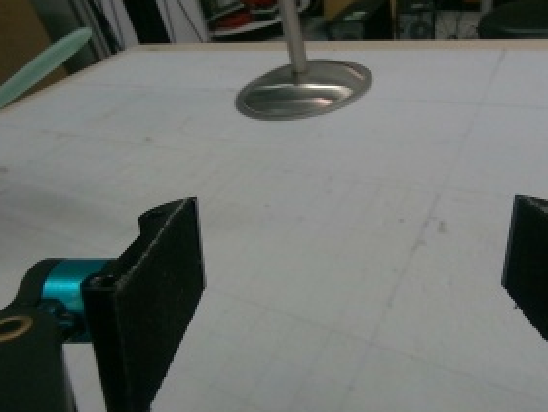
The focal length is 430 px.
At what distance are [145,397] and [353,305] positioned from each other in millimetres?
157

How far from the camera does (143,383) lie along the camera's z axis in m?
0.07

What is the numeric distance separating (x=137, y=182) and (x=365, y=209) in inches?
7.93

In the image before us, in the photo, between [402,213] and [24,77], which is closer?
[24,77]

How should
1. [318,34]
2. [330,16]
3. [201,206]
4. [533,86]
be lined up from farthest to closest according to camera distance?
1. [318,34]
2. [330,16]
3. [533,86]
4. [201,206]

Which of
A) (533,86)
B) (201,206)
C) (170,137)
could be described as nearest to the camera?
(201,206)

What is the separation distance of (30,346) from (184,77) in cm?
55.7

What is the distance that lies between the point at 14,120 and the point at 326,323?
1.785 feet

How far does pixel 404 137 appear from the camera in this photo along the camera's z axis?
332 mm

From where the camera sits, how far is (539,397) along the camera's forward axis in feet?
0.52

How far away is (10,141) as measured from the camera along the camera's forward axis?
0.52m

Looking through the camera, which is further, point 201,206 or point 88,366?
point 201,206

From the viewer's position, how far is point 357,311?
21.1 cm

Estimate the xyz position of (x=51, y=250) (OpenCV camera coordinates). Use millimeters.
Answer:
(-157, 32, 315)

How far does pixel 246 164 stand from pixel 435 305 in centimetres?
19.8

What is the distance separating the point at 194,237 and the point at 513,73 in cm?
39.6

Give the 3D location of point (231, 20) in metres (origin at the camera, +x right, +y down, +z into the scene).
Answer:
(-0.310, -1.369, 3.161)

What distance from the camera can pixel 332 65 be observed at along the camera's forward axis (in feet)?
1.51

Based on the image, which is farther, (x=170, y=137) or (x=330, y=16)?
(x=330, y=16)

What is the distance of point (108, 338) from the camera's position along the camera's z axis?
0.216 ft

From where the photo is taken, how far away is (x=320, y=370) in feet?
0.63

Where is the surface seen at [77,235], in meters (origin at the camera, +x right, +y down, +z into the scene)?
(-0.144, 0.022, 0.325)

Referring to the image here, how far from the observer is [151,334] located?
2.93 inches
